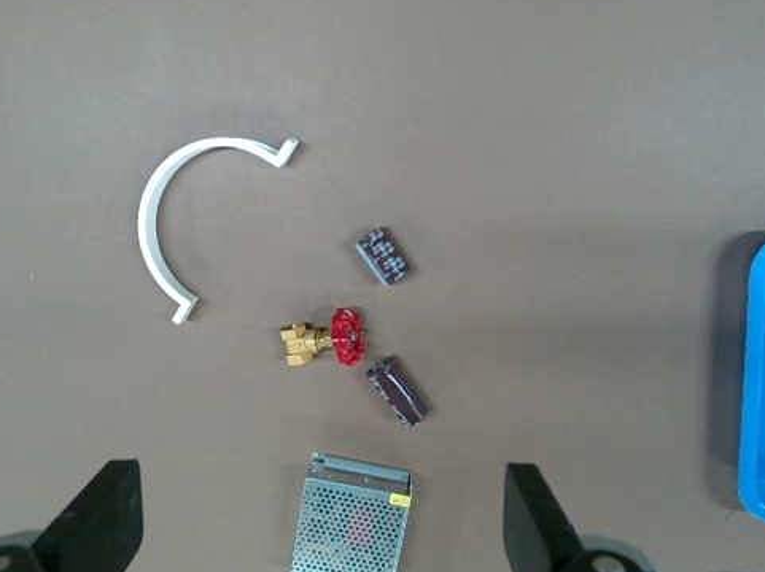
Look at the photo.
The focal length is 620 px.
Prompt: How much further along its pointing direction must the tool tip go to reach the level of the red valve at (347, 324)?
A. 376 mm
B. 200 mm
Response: A

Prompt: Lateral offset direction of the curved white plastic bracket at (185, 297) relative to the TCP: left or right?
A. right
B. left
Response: B

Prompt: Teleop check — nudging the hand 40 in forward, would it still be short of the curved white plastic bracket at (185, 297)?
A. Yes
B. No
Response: B

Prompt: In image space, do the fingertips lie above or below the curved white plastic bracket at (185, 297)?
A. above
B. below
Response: B

